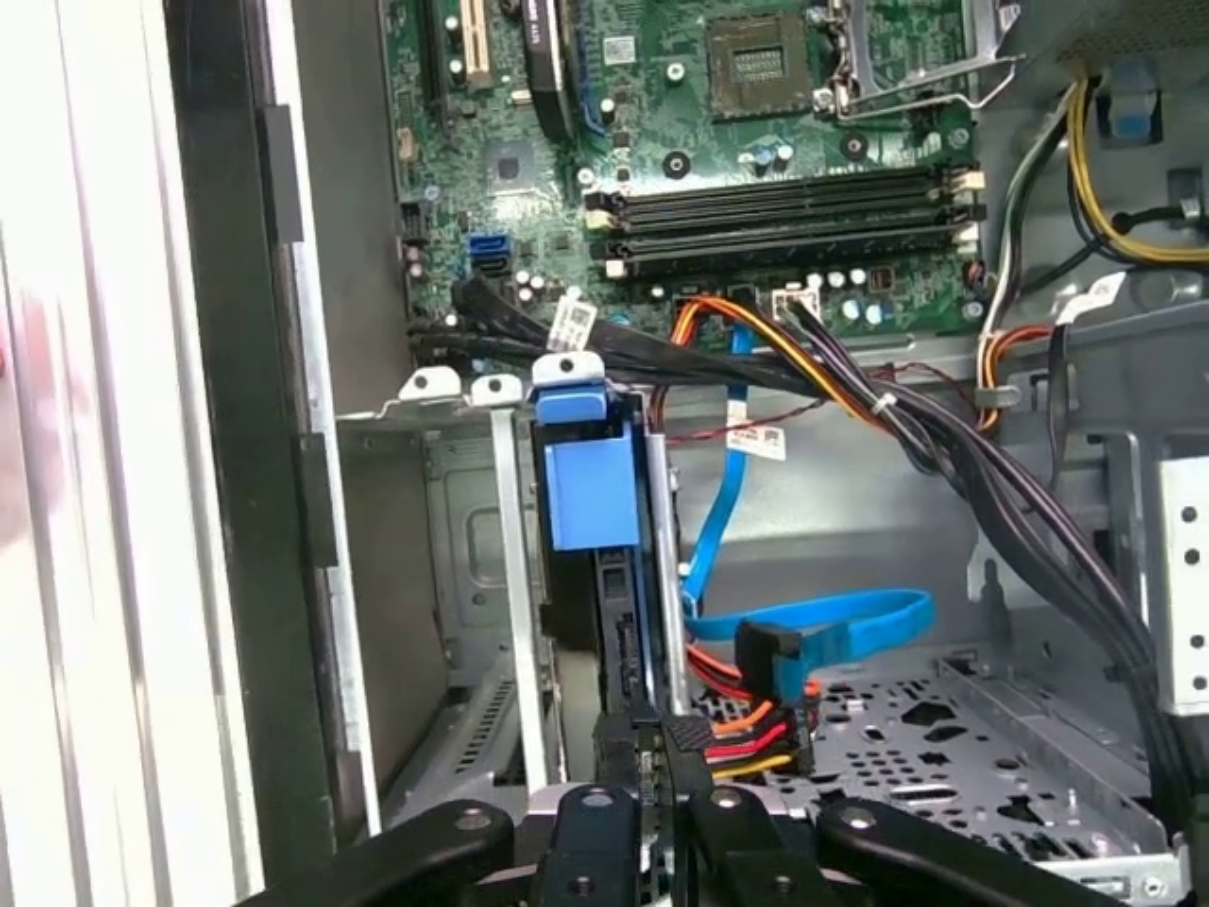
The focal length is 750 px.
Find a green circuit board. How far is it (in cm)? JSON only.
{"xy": [480, 171], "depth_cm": 32.5}
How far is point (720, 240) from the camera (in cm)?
31.0
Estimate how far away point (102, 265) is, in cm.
35.4
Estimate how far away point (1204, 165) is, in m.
0.32
